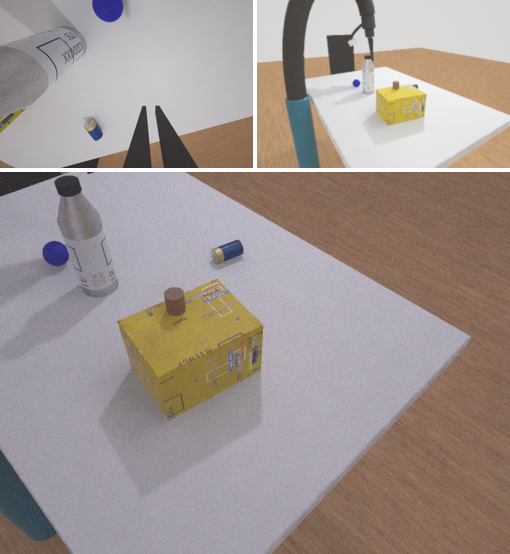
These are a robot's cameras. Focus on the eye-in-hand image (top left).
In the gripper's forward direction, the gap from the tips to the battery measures 11 centimeters.
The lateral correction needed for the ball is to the left.
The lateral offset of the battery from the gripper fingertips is 12 centimeters left.
